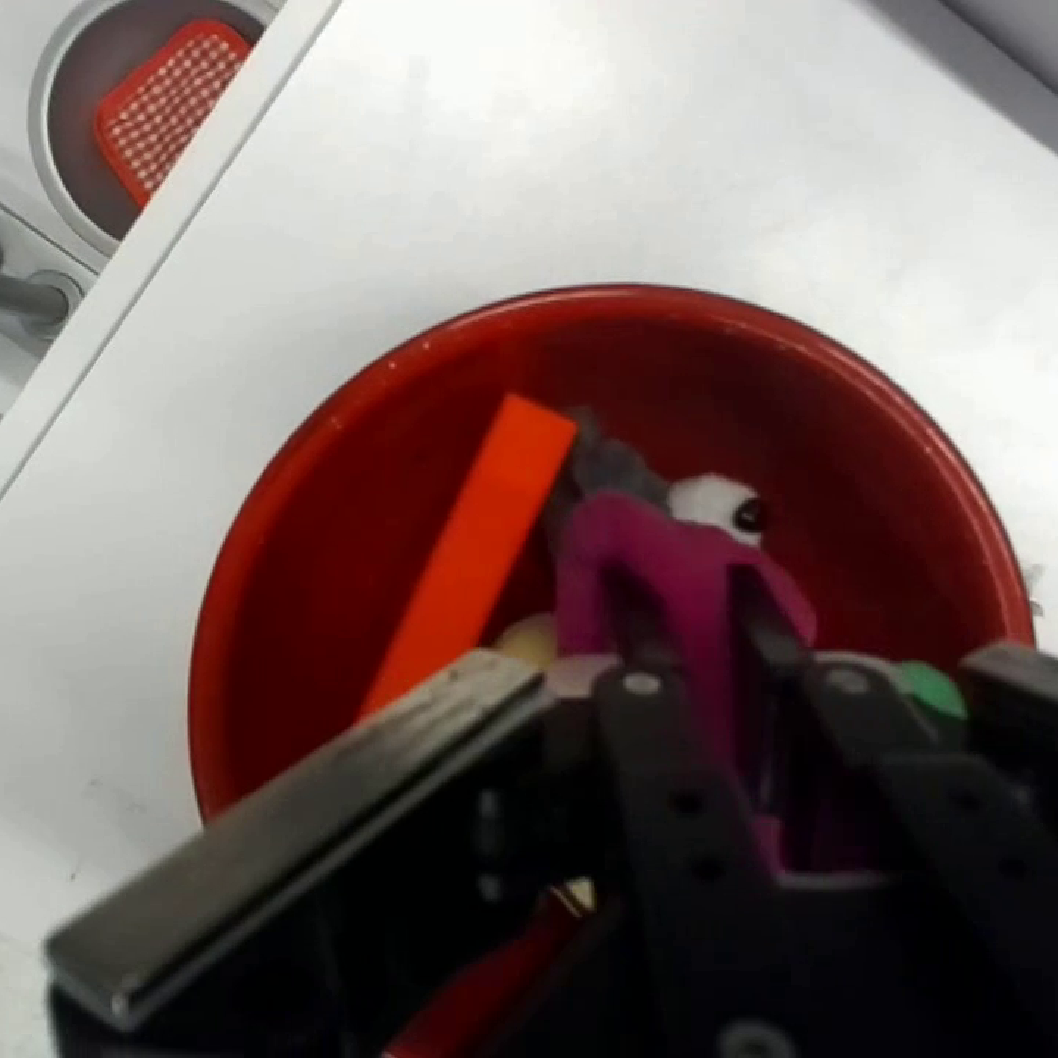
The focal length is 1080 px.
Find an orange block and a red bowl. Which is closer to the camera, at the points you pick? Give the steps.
Orange block: pixel (532, 435), depth ≈ 19.7 cm
Red bowl: pixel (714, 384), depth ≈ 21.9 cm
Depths: 19.7 < 21.9
Answer: orange block
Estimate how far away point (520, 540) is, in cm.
20.0
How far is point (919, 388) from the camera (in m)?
0.255
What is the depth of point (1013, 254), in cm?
25.2
